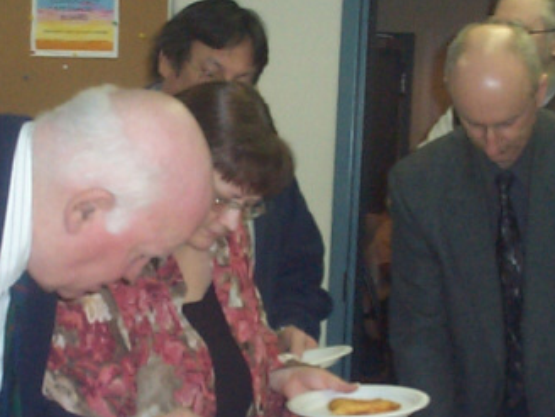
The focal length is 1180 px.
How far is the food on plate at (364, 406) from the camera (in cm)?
196.0
